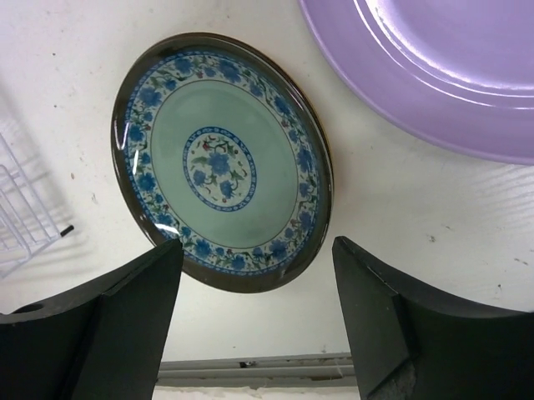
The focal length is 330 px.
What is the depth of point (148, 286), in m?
0.108
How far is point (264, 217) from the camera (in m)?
0.197
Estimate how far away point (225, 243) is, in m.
0.219
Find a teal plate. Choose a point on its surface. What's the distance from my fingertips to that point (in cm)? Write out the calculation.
Where the fingertips would meet: pixel (257, 245), depth ≈ 14.9 cm
Teal plate: pixel (221, 156), depth ≈ 19.4 cm
Forward = object depth − fingertip depth = 19.4 − 14.9 = 4.5 cm
Right of the fingertips ≈ -2.2 cm
Down from the fingertips ≈ -4.6 cm
Distance = √(forward² + right² + down²) = √(4.5² + (-2.2)² + (-4.6)²) = 6.8 cm
